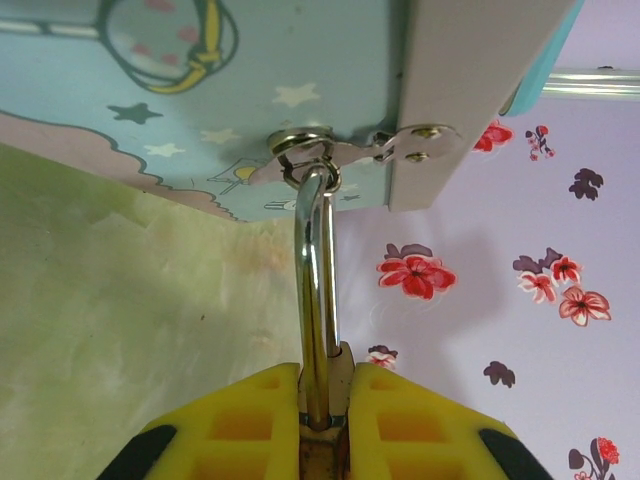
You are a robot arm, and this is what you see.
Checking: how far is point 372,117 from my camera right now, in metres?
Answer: Approximately 0.071 metres.
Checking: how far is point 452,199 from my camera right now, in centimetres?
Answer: Maybe 64.0 centimetres.
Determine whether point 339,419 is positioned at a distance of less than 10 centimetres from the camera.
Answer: yes
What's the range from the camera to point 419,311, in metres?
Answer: About 0.589 metres.
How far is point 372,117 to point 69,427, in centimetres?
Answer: It's about 12.1 centimetres.
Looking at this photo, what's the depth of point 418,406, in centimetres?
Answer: Looks like 7.2 centimetres.
